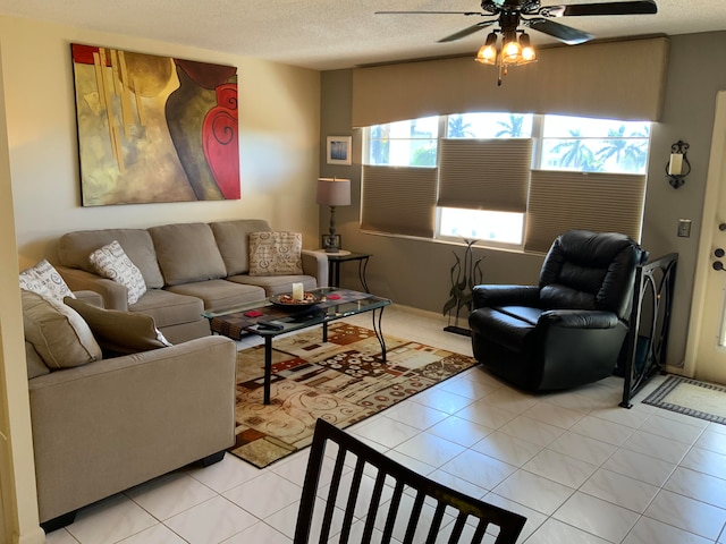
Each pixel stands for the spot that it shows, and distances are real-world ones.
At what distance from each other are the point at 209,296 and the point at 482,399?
2216 millimetres

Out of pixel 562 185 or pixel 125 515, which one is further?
pixel 562 185

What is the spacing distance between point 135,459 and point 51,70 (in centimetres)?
316

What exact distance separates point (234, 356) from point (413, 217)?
10.9 ft

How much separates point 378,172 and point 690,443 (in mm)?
3772

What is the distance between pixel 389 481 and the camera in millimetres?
2824

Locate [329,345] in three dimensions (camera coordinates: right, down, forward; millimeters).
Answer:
(-275, 600, 4859)

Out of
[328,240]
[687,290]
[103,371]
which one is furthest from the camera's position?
[328,240]

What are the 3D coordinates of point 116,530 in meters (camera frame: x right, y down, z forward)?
(-1.01, 1.06, 2.42)

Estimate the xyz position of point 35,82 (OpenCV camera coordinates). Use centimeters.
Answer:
(-235, -137, 426)

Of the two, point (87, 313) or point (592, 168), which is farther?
point (592, 168)

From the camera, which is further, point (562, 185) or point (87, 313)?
point (562, 185)

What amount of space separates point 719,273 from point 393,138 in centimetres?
316

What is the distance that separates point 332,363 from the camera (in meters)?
4.43

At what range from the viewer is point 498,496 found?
2.74 meters

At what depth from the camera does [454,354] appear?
474 cm

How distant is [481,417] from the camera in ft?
11.8

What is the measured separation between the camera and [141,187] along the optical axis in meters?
4.95

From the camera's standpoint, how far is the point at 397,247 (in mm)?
6012

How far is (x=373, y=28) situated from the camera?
13.9ft

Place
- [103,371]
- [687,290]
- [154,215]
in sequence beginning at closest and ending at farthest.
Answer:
[103,371]
[687,290]
[154,215]

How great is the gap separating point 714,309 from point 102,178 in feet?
15.5

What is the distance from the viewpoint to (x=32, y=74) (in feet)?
13.9
